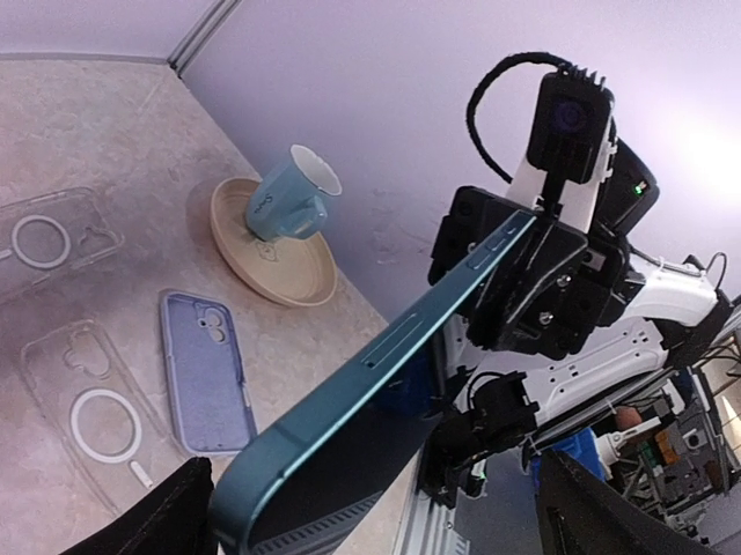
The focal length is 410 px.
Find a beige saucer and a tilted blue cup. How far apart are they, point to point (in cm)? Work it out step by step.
Beige saucer: pixel (271, 260), depth ≈ 50.0 cm
Tilted blue cup: pixel (290, 198), depth ≈ 45.5 cm
Gap in the image plane ≈ 7.6 cm
Depth gap = 50.0 - 45.5 = 4.5 cm
Distance = sqrt(gap in the image plane^2 + depth gap^2) = sqrt(7.6^2 + 4.5^2) = 8.8 cm
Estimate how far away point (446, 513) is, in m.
0.45
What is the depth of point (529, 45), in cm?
51.4
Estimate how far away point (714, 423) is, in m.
0.48
